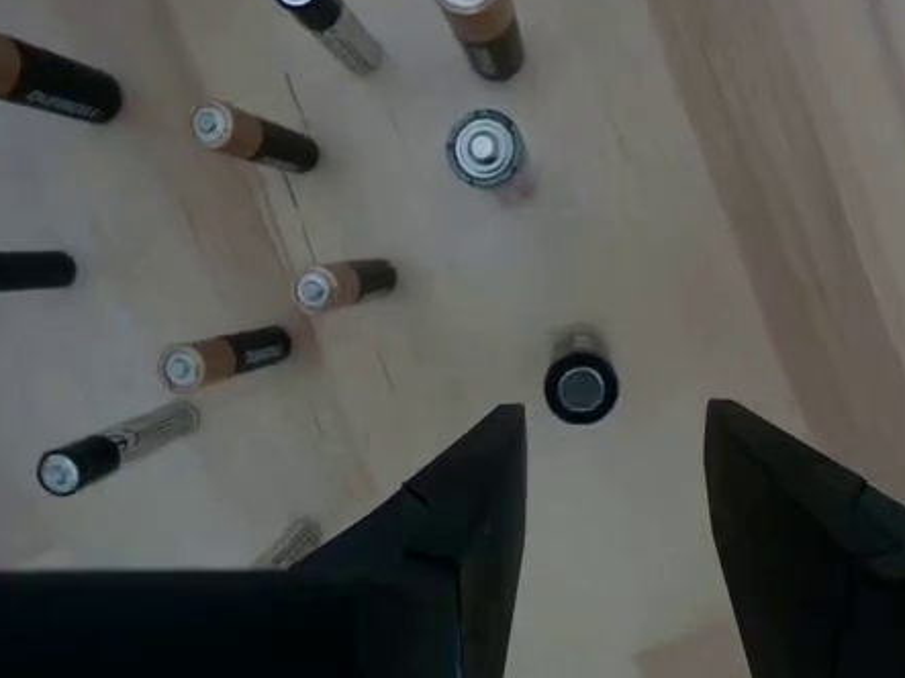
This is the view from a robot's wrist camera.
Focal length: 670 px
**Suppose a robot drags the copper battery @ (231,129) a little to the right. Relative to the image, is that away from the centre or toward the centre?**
Toward the centre.

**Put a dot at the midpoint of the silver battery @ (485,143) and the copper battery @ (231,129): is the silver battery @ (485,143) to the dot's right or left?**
Right.

